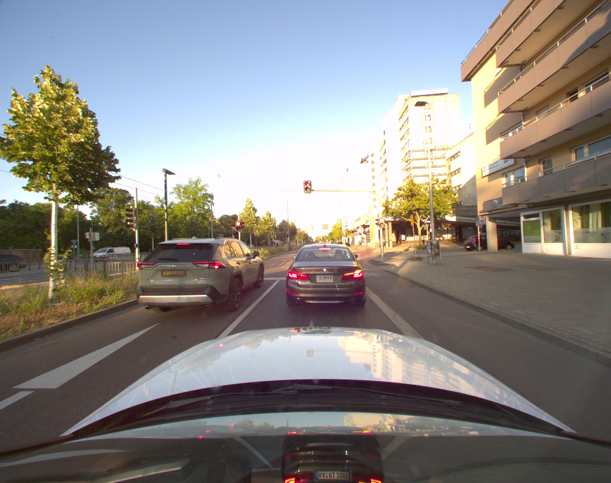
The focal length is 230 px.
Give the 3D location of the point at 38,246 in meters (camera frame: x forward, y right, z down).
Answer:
(33.07, -39.31, 0.91)

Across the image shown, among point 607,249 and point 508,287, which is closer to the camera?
point 508,287

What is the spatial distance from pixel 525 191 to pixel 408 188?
19237 mm

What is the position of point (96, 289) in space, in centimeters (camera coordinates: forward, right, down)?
(599, -559, 129)

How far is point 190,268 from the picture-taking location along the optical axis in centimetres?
441

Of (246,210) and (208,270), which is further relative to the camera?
(246,210)

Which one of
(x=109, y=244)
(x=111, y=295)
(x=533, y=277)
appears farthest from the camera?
(x=109, y=244)

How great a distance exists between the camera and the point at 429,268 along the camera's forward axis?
10.3 metres

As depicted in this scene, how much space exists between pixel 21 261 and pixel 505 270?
101ft

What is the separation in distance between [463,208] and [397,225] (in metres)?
12.4

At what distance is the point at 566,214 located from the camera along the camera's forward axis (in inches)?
470

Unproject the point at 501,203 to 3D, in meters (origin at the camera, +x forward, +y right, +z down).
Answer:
(15.72, 13.15, -2.49)

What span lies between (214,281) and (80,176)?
6225mm

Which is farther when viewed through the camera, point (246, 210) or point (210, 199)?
point (210, 199)

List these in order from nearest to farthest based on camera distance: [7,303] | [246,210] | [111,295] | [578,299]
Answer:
1. [578,299]
2. [7,303]
3. [111,295]
4. [246,210]

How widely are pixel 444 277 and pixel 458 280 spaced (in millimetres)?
691

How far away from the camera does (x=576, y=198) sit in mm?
11416

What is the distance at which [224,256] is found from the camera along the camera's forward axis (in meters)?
4.93

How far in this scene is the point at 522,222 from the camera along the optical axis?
1455 centimetres

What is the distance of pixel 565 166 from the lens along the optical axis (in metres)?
11.7

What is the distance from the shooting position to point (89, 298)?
19.0ft

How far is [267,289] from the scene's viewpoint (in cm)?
748

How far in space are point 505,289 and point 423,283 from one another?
2.03 metres
